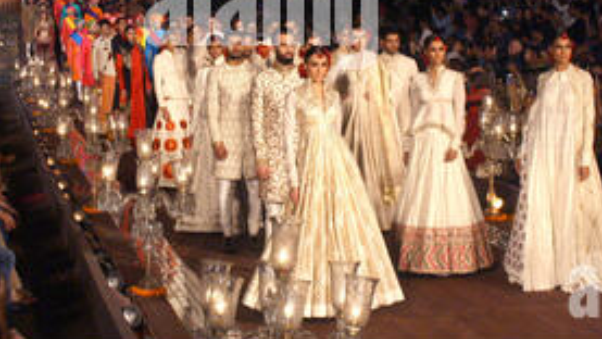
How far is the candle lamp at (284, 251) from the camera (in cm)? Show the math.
Opposite edges: (285, 217), (281, 278)
True span ~ 33.9 cm
Span in pixels = sqrt((285 - 281)**2 + (278 - 217)**2) = 61 px
Focal length ~ 1260 px
Distance = focal length * true span / span in pixels = 1260 * 33.9 / 61 = 700.2 cm
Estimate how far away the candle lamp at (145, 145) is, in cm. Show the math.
Opposite edges: (143, 129), (145, 159)
True span ~ 23.4 cm
Span in pixels = sqrt((145 - 143)**2 + (159 - 129)**2) = 30 px
Distance = focal length * true span / span in pixels = 1260 * 23.4 / 30 = 982.8 cm
